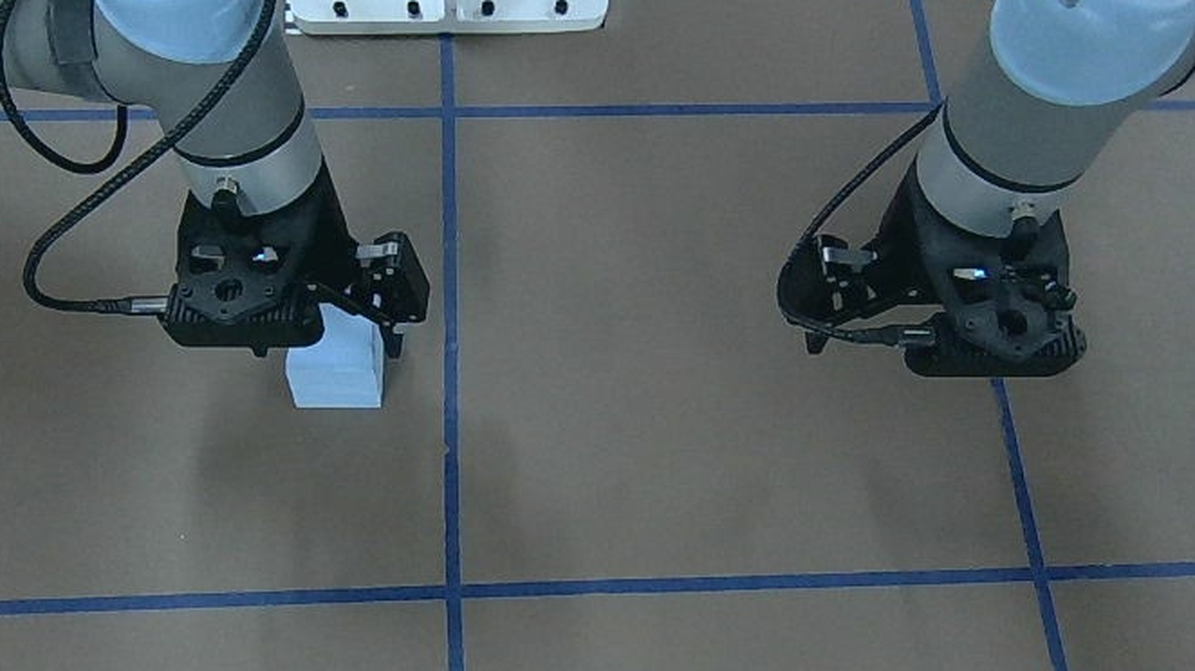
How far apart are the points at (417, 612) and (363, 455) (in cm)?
12.1
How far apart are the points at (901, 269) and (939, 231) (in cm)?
3.8
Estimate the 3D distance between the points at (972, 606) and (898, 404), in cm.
15.7
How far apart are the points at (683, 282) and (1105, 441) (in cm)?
32.9
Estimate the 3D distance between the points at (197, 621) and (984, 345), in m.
0.52
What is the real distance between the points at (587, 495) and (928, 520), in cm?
24.1
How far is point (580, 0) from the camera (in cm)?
103.0
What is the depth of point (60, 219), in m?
0.93
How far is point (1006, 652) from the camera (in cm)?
83.9
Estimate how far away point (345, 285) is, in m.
0.77
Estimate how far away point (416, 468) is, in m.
0.87
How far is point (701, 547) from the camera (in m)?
0.85
